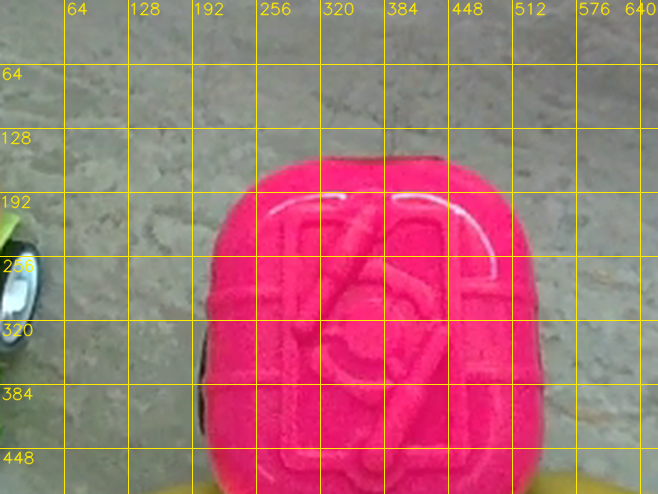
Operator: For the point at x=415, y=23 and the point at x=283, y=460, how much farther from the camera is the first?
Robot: approx. 56 millimetres
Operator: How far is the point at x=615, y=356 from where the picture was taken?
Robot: approx. 117 millimetres
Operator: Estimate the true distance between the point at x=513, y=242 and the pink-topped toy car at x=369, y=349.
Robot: approx. 14 millimetres
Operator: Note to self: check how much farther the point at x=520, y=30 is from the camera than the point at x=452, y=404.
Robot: approx. 56 millimetres
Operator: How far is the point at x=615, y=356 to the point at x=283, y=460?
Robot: approx. 62 millimetres
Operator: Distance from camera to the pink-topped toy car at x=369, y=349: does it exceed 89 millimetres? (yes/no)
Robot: no
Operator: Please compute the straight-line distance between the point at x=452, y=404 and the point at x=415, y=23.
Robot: approx. 69 millimetres
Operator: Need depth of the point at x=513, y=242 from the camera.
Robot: approx. 73 millimetres
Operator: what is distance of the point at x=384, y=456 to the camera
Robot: approx. 68 millimetres
